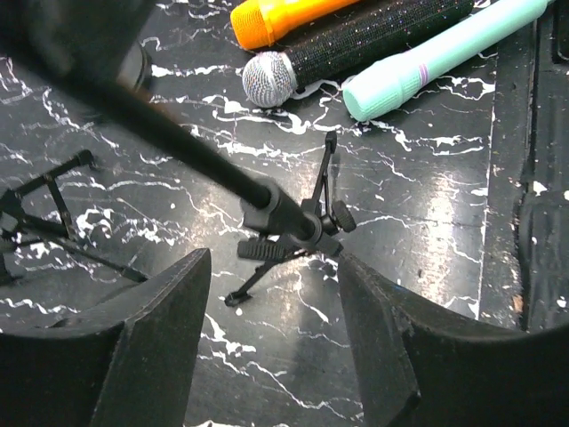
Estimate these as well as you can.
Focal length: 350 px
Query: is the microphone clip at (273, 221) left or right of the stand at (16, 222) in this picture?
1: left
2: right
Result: 2: right
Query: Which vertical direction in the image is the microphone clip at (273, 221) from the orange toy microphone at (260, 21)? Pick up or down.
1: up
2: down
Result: 2: down
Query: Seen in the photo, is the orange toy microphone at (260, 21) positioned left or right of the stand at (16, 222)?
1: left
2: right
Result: 2: right
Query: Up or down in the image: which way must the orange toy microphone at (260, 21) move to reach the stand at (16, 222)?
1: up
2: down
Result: 2: down
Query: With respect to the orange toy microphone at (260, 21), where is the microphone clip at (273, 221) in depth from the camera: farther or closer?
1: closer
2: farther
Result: 1: closer
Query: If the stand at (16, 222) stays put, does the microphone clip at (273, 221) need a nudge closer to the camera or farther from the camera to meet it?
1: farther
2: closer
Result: 1: farther
